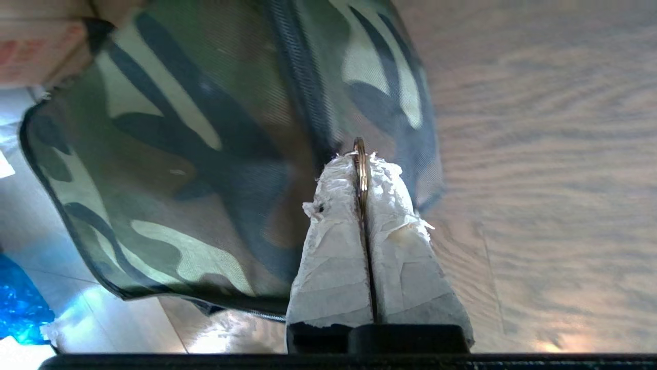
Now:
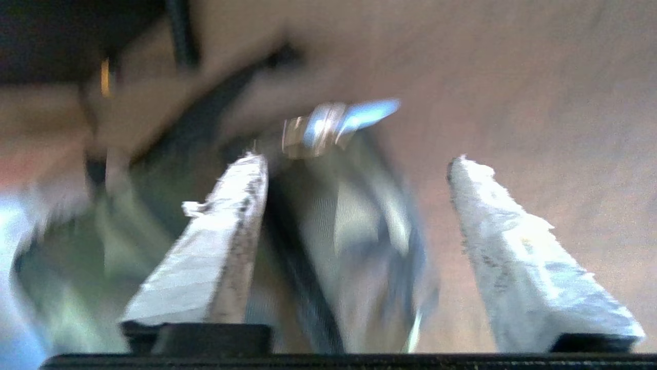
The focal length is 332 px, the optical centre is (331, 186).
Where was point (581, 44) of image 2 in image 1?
out of view
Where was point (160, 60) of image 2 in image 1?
out of view
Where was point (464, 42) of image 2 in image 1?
out of view
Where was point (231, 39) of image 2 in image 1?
out of view
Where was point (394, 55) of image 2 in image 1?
out of view
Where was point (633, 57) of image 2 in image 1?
out of view
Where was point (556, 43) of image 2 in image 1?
out of view
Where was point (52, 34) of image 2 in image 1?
out of view
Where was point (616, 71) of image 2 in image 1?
out of view
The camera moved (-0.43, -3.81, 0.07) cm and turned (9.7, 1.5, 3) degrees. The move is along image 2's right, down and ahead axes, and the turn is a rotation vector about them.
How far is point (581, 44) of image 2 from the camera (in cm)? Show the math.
Same point in image 1: out of view, so can't triangulate
Estimated depth ~ 20.4 cm
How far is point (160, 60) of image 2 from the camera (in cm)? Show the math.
Same point in image 1: out of view, so can't triangulate
Estimated depth ~ 38.4 cm
